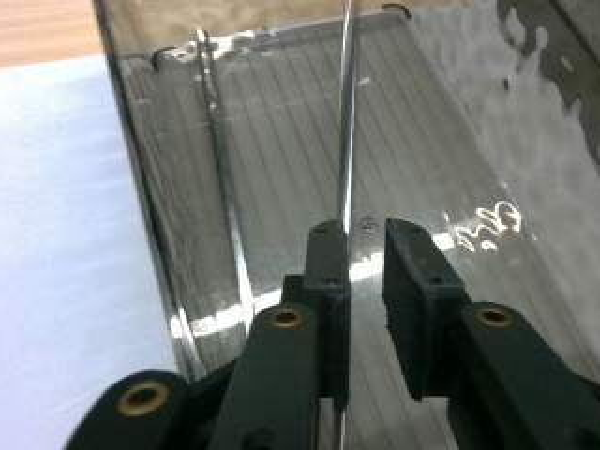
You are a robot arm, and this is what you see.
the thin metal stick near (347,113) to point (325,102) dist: 13 mm
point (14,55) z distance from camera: 245 mm
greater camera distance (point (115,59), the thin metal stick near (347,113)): the thin metal stick near (347,113)
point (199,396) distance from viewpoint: 65 mm
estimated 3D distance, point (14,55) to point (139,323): 185 mm
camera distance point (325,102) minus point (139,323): 44 mm
